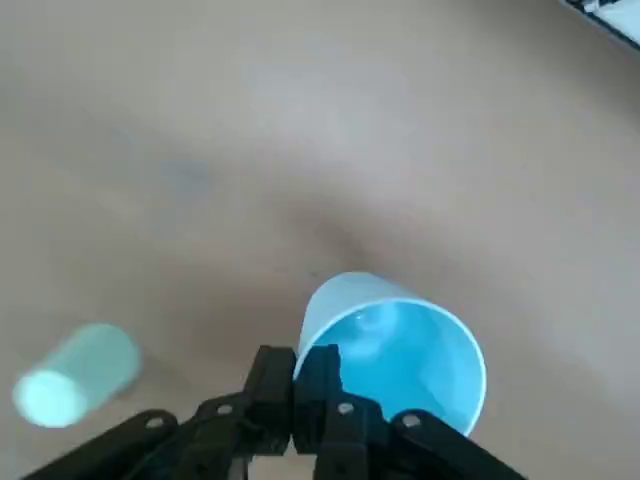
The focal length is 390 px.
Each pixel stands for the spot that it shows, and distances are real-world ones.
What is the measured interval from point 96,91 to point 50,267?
0.182m

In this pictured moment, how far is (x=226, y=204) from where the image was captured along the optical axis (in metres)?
0.372

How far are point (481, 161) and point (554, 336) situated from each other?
19.3 centimetres

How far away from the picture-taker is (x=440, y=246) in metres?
0.372

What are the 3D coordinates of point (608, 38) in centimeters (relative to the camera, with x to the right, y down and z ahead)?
(24.5, -17.7, 33.0)

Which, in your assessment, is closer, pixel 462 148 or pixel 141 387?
pixel 462 148

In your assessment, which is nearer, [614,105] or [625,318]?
[614,105]

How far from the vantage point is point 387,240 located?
1.223 ft

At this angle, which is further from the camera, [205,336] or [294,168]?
[205,336]

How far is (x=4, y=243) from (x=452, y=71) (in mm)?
465

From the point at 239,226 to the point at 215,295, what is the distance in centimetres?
7.6

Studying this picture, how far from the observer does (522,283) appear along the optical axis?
1.235ft

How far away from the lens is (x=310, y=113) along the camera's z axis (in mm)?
352

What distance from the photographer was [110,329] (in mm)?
401

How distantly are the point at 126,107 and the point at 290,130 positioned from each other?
0.155m

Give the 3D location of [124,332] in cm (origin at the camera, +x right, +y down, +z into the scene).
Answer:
(-20.8, 9.2, 40.2)

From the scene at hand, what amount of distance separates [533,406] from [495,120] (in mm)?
294

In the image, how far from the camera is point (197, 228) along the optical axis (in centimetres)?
37.7

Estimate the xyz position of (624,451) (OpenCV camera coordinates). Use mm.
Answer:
(319, 220, 408)

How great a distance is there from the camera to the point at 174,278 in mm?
388

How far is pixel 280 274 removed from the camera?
0.383 m
